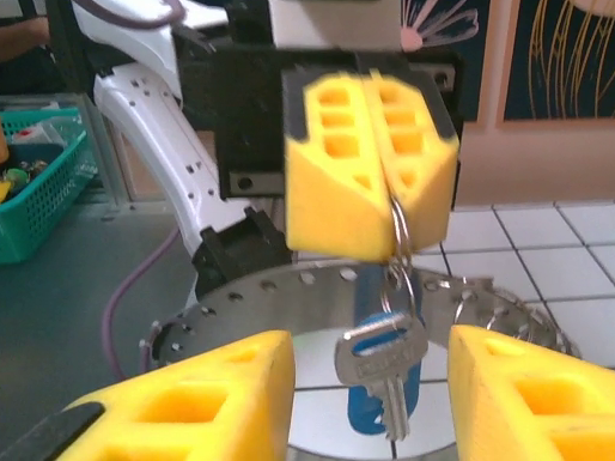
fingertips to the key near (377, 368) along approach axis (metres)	0.02
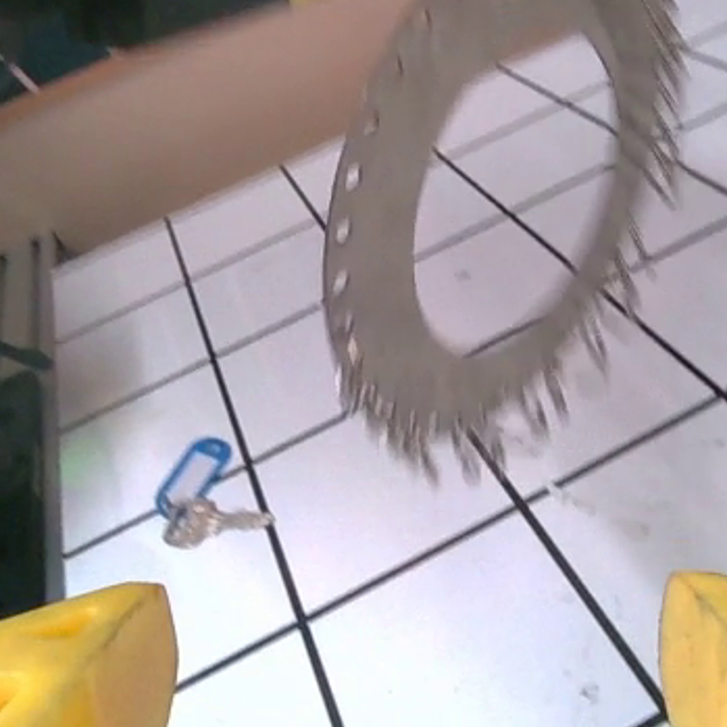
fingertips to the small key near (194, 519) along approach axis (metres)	0.24
